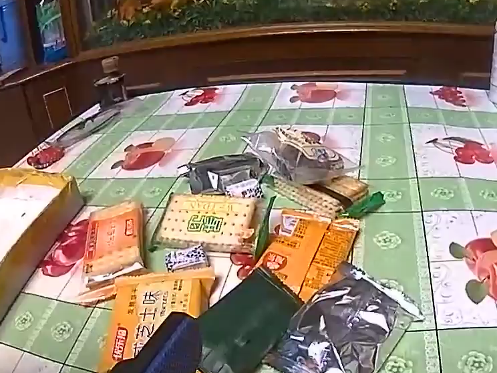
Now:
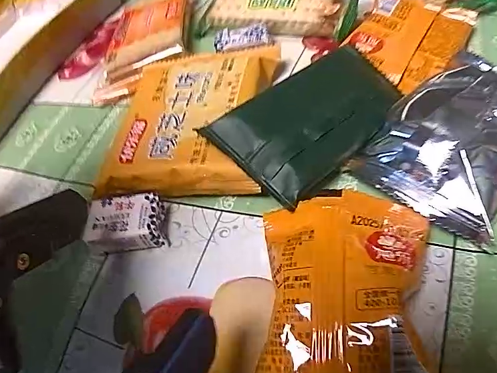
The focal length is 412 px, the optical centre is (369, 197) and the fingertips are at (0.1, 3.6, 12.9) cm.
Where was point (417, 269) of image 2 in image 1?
out of view
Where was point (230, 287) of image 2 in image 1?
out of view
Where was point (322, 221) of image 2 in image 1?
out of view
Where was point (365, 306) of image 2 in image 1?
out of view
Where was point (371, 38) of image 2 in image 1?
[278, 257]
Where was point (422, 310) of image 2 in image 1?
out of view
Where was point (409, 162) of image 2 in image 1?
[303, 356]
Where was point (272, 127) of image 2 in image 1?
[214, 338]
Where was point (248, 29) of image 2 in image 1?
[189, 250]
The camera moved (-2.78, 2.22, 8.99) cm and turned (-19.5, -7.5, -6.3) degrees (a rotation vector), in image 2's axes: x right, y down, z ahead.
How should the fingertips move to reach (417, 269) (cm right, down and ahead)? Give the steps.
In image 1: out of view, so can't triangulate
Depth by eye: about 13.6 cm
Right of the camera = (x - centre x) * depth / focal length = (417 - 369) * 13.6 / 412 = 1.6 cm
Down from the camera = (y - centre y) * depth / focal length = (269 - 197) * 13.6 / 412 = 2.4 cm
Offset = (right, down, depth) - fingertips = (1.6, 2.4, 13.6) - (0.1, 3.6, 12.9) = (1.5, -1.2, 0.7) cm
Would the fingertips close on that exact spot? maybe
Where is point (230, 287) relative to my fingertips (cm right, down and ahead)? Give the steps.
In image 1: out of view, so can't triangulate
Depth by eye: about 14.3 cm
Right of the camera: about -5.1 cm
Down from the camera: about 3.3 cm
Offset = (right, down, depth) - fingertips = (-5.1, 3.3, 14.3) - (0.1, 3.6, 12.9) = (-5.2, -0.3, 1.4) cm
Would the fingertips close on that exact spot? no
